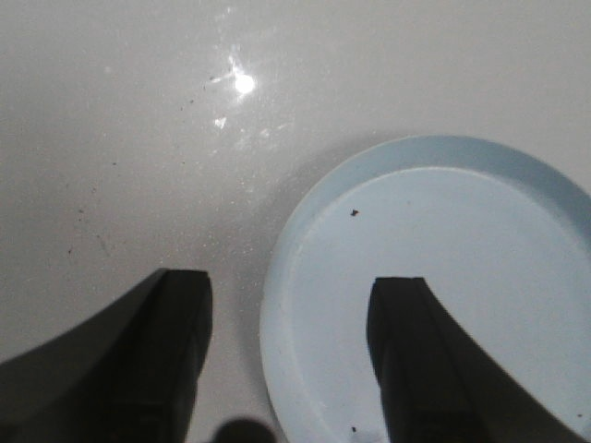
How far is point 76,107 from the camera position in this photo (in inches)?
9.41

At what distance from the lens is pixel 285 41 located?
255 millimetres

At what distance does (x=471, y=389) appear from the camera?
75mm

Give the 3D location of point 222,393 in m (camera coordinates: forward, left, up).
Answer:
(0.212, 0.035, -0.089)

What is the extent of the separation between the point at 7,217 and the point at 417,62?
9.04 inches

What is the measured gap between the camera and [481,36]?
0.261 meters

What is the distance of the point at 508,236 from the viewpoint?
0.235 meters

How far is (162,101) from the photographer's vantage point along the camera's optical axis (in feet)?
0.796

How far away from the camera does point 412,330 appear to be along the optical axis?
9.1 centimetres

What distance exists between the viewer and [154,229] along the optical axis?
0.229 meters

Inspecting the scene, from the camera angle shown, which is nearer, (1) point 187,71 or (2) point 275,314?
(2) point 275,314

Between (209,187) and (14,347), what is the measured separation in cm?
11.7

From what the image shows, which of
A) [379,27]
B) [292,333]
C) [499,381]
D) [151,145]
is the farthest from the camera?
[379,27]

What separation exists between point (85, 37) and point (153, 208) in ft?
0.339

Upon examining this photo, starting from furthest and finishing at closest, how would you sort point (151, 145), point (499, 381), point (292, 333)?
point (151, 145) > point (292, 333) > point (499, 381)

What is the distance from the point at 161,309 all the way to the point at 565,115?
0.804 ft

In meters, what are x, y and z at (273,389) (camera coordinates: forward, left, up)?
(0.207, 0.010, -0.086)

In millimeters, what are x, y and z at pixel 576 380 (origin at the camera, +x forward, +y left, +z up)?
(221, -136, -87)

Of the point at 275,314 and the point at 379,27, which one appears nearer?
the point at 275,314

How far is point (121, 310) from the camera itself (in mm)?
90

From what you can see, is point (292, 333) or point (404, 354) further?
point (292, 333)

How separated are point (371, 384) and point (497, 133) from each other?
0.147m

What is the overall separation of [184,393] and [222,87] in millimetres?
192
